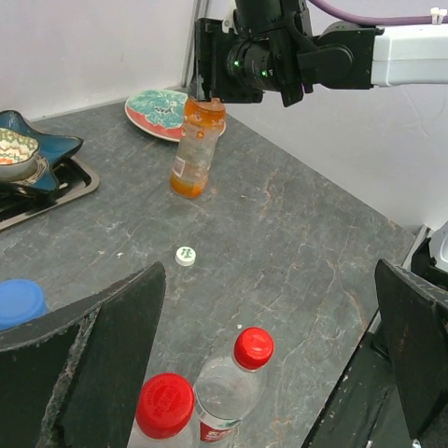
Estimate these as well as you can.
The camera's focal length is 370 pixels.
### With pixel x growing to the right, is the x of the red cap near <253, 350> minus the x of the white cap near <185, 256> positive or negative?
Positive

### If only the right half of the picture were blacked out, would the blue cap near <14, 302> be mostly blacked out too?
No

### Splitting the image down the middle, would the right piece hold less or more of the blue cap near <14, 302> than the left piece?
Less

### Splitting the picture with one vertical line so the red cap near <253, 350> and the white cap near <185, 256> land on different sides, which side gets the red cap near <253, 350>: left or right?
Right

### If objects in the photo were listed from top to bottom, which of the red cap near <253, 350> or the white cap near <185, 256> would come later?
The red cap

